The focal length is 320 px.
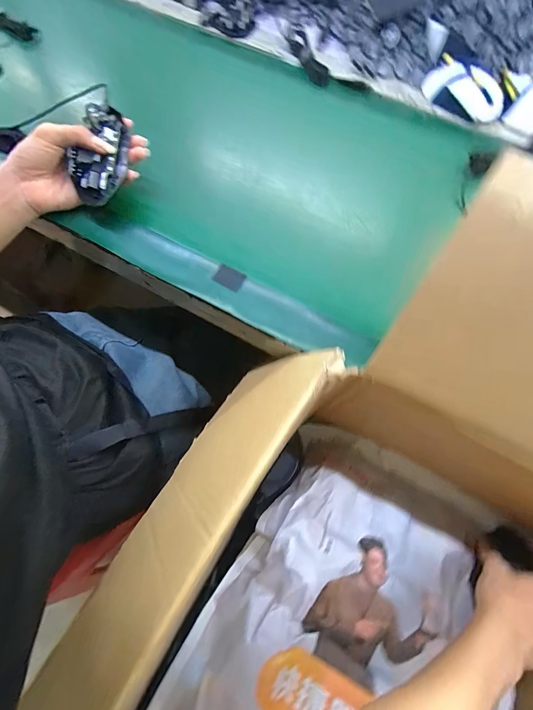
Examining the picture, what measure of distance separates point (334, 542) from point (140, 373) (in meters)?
0.36

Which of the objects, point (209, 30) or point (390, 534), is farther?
point (209, 30)

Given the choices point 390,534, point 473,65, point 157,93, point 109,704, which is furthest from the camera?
point 157,93

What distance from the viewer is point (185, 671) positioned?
1.220 ft

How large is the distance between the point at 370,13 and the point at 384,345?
61.3 cm

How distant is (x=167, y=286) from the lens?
0.37m

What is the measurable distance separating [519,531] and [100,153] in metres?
0.69

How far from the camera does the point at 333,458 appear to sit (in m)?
0.47

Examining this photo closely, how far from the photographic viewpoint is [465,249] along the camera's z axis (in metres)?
0.22

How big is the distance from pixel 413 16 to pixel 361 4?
90 mm

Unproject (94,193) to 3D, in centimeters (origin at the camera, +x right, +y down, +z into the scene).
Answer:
(-19.8, -18.7, 36.9)

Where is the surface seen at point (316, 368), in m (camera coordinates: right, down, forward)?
(0.043, 0.012, 0.279)

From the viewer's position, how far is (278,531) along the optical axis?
411 millimetres

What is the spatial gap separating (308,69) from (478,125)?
0.896ft

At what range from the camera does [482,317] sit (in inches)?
9.06

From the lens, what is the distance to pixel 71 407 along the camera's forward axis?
38.9 centimetres

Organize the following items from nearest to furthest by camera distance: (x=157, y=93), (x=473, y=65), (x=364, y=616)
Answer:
1. (x=364, y=616)
2. (x=473, y=65)
3. (x=157, y=93)

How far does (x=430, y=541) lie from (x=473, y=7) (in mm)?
791

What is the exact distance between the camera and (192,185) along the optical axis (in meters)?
0.73

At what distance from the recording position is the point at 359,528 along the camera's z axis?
423 mm

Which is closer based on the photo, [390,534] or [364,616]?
[364,616]

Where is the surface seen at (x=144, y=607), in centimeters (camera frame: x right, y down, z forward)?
(-9.0, 18.7, 23.6)

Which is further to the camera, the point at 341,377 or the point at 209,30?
the point at 209,30
